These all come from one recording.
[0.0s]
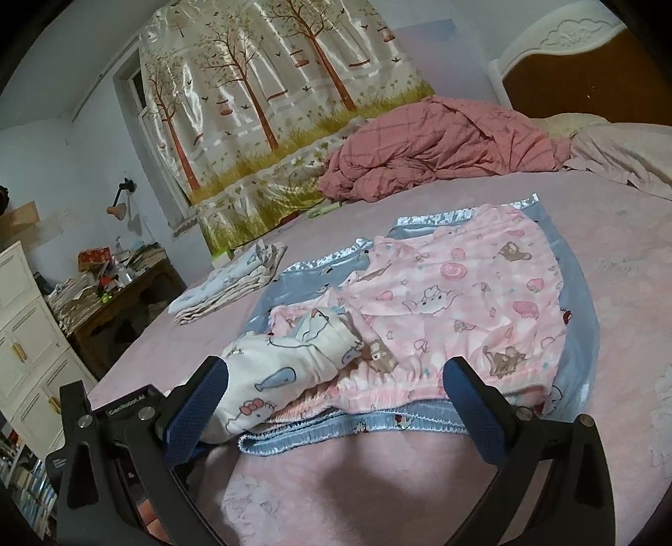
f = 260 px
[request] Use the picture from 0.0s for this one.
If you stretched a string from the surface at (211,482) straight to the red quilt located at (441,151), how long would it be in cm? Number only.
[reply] 95.5
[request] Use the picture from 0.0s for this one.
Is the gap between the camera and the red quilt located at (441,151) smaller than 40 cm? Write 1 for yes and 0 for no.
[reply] 0
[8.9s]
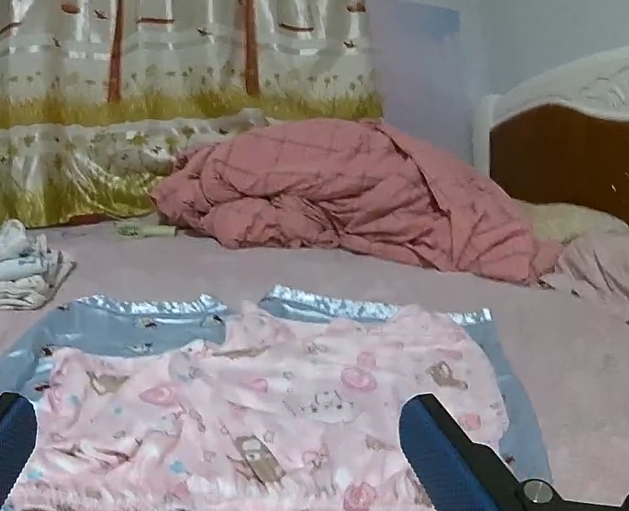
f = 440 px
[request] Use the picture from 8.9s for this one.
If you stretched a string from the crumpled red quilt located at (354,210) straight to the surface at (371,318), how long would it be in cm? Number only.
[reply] 47.4
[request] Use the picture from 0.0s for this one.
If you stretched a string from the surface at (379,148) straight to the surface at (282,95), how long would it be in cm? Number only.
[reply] 65.2
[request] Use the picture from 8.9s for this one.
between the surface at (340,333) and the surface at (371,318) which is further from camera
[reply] surface at (371,318)
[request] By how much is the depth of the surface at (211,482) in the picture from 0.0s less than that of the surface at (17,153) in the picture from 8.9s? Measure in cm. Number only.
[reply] 90.7
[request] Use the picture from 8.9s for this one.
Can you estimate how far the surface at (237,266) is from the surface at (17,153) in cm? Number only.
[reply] 84.1
